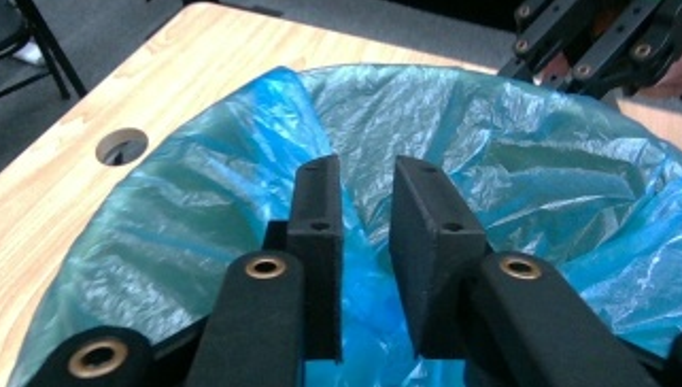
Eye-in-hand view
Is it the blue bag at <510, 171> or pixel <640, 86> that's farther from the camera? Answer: That would be pixel <640, 86>.
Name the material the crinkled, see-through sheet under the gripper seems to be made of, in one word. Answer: Plastic
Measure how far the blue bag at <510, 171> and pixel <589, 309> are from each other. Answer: That's roughly 10.4 cm.
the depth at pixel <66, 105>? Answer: Around 132.5 cm.
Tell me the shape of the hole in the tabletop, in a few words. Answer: Round, like a circle
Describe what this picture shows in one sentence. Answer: A black robot gripper is held over a crinkled blue plastic bag spread across a light wood-look table, with part of another black mechanical arm at the top right.
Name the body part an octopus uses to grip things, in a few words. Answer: Its arms, which have suckers
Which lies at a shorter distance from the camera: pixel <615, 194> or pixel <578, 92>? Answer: That would be pixel <615, 194>.
